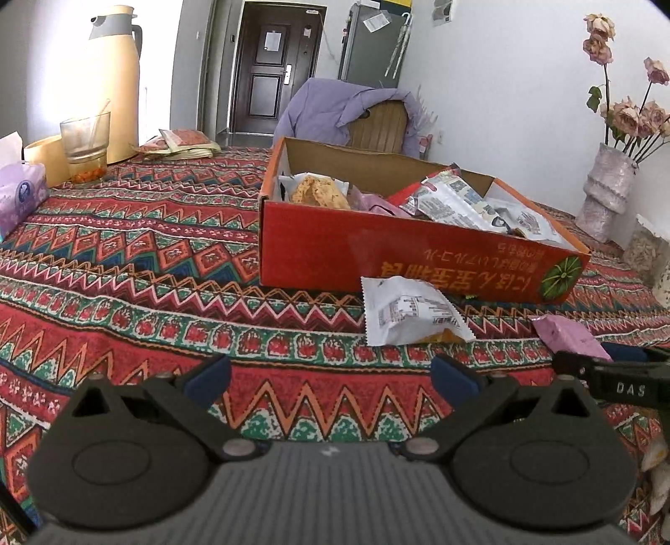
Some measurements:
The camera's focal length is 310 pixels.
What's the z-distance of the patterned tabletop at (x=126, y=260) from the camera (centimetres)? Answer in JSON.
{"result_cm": 22.2}

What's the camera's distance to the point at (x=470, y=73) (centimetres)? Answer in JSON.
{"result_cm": 133.1}

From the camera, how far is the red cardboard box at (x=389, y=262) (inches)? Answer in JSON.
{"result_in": 8.8}

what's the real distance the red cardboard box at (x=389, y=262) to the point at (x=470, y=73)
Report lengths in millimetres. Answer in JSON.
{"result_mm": 1740}

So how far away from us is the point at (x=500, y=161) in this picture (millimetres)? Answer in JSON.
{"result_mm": 1170}

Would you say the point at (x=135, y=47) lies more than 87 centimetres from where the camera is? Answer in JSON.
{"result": false}

